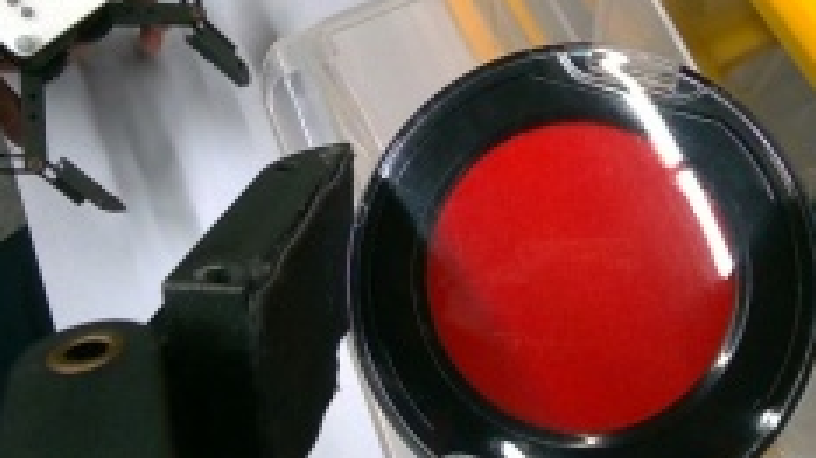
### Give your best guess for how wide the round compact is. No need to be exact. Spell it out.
Five centimetres

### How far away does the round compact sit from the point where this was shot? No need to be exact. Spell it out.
Eight centimetres

